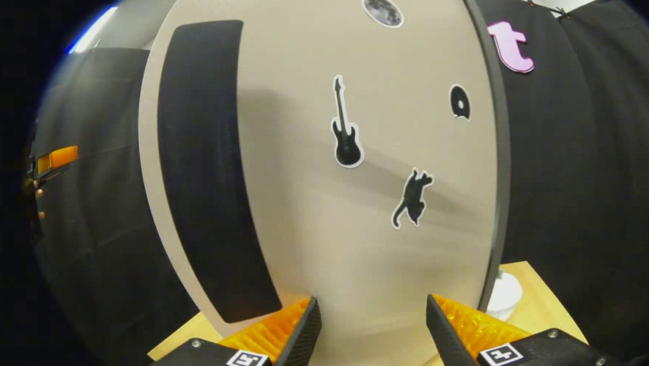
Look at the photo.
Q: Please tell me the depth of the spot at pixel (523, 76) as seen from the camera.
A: Roughly 59.5 cm from the viewpoint.
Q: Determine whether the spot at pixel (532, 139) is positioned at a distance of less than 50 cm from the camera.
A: no
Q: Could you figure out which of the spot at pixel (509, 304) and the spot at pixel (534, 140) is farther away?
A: Farther: the spot at pixel (534, 140)
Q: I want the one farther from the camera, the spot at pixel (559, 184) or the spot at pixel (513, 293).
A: The spot at pixel (559, 184) is the farther one.
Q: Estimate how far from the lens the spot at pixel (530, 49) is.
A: About 54.1 cm.
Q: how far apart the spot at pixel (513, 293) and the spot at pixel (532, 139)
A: Approximately 68.4 cm.
